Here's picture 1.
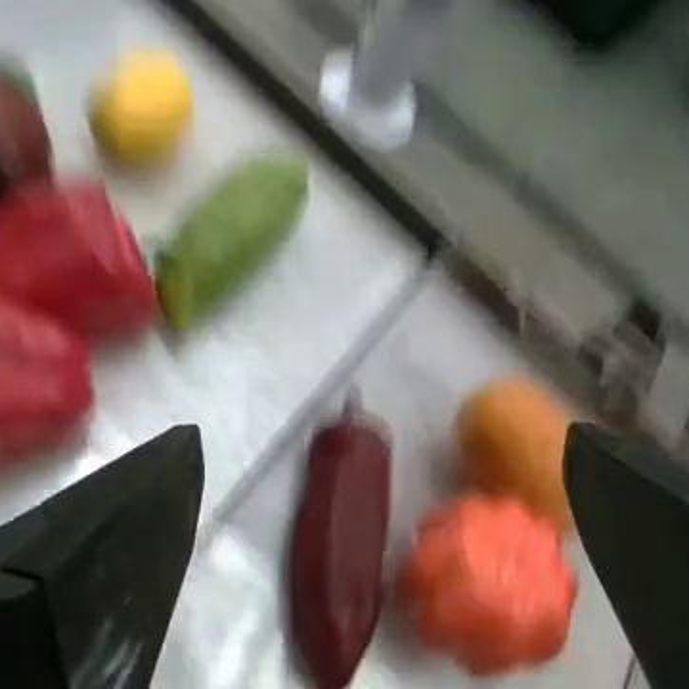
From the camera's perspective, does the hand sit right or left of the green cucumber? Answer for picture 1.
Right.
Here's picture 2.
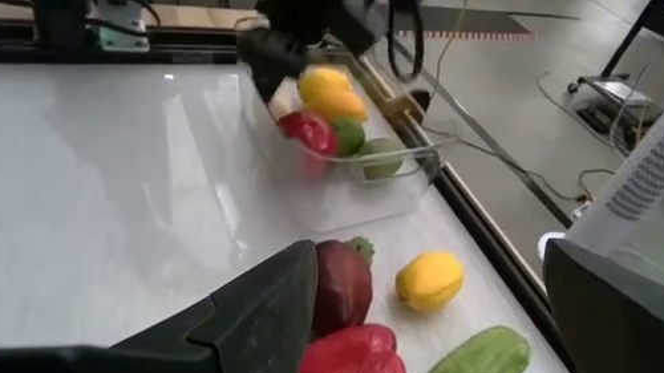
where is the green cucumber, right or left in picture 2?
Right.
